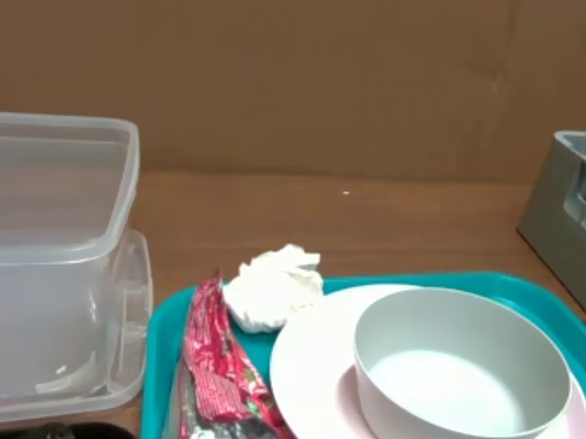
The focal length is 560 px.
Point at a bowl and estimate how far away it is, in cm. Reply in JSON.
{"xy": [462, 369], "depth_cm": 36.1}
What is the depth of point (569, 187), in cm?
49.6
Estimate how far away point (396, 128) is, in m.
0.621
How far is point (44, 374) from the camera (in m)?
0.294
